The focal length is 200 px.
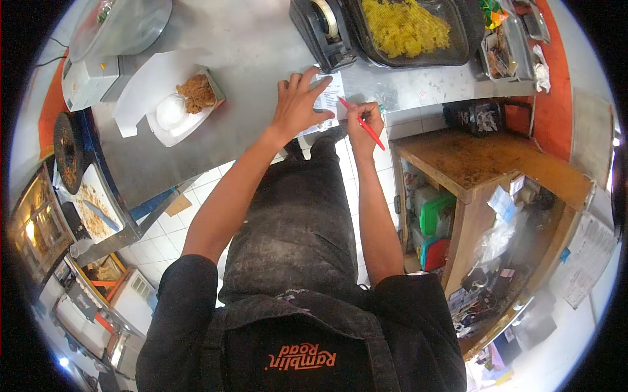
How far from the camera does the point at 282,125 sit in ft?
1.188

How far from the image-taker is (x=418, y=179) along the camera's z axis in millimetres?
1279

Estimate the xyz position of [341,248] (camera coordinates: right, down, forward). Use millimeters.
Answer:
(50, 129, 441)

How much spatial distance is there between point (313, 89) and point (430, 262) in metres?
1.459

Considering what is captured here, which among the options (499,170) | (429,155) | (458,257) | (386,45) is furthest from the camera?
(429,155)

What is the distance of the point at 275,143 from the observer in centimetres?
35.8

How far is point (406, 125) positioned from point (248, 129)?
1204 mm

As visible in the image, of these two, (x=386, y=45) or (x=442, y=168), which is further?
(x=442, y=168)

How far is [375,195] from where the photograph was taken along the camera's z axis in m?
0.396

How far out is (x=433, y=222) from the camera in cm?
114.4

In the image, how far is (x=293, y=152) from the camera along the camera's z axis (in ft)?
4.139

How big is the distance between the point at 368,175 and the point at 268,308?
1.018 feet

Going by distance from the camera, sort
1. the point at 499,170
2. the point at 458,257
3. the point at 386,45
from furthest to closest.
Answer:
the point at 458,257 → the point at 499,170 → the point at 386,45

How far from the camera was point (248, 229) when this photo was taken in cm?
45.1

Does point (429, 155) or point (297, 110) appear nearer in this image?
point (297, 110)

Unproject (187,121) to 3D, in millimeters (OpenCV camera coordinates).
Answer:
(-332, -175, 408)

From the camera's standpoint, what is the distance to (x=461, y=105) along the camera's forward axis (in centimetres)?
101.4

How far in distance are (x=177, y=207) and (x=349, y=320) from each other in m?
1.326

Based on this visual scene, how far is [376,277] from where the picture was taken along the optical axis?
36.1cm

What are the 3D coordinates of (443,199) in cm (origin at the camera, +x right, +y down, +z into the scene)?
(76.0, 5.5, 107.0)

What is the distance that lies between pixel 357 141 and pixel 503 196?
0.803 meters

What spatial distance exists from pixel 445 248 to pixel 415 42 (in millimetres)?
1336

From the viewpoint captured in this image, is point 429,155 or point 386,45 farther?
point 429,155
